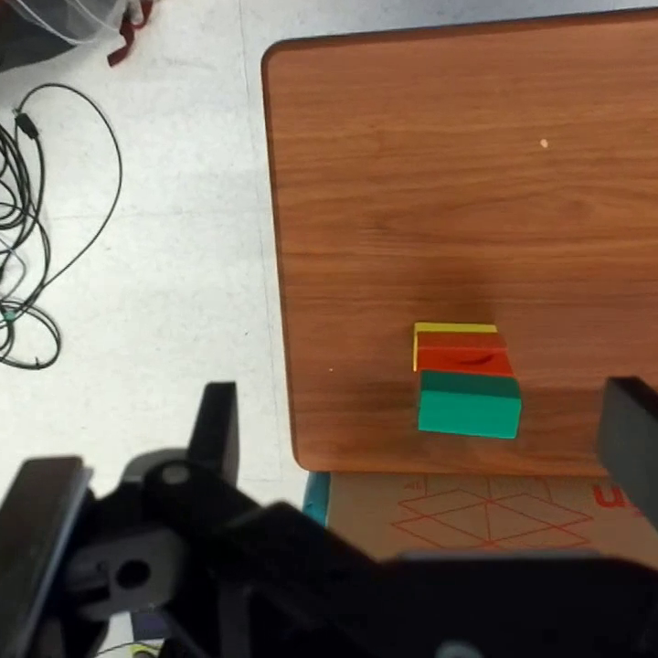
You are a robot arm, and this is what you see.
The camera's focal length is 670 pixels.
Set the gripper width for the green block: how wide is it? Give it in centimeters. Digits only.

4

how long the green block is? Give it in centimeters. Digits only.

6

